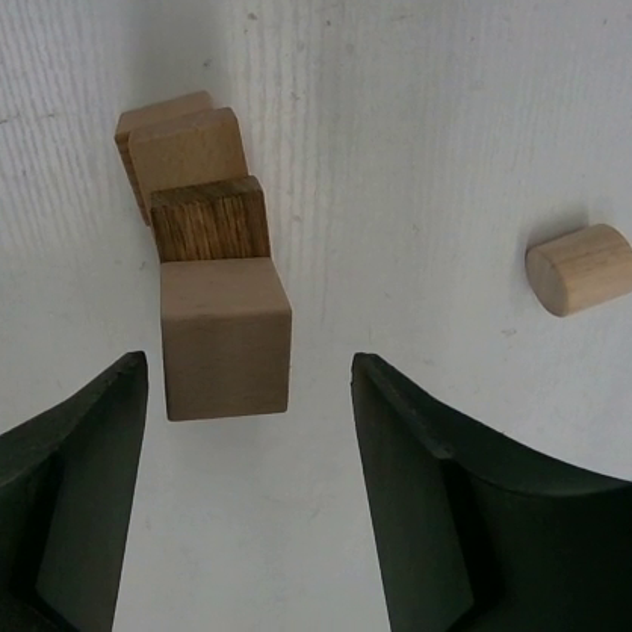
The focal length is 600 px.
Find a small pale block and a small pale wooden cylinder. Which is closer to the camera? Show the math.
Small pale block: pixel (226, 310), depth ≈ 13.5 cm
Small pale wooden cylinder: pixel (585, 268), depth ≈ 22.0 cm
Depths: 13.5 < 22.0
Closer to the camera: small pale block
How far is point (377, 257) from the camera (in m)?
0.23
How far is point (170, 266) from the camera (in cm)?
15.5
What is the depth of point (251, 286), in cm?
14.5
